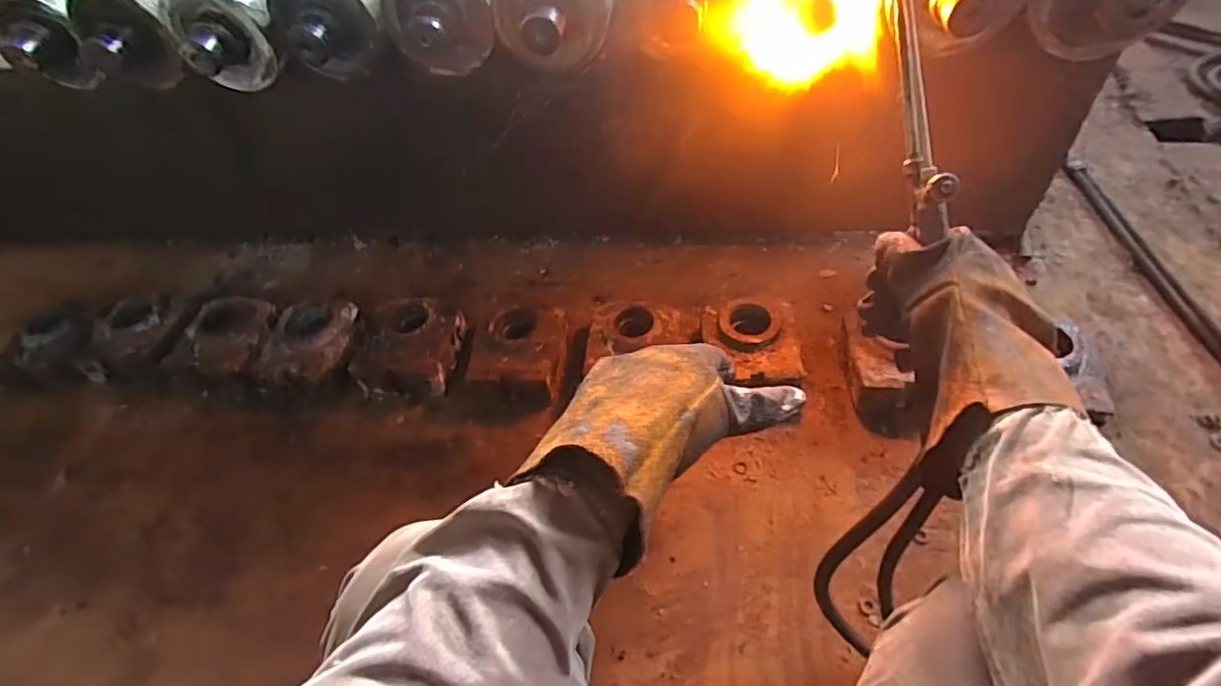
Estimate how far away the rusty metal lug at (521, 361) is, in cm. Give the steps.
Endpoints: (468, 359), (566, 359)
Physical size ≈ 16.7 cm
Size in pixels = 566 - 468 = 98 px
Focal length ≈ 590 px
Distance = focal length × physical size / size in pixels = 590 × 16.7 / 98 = 100.5 cm
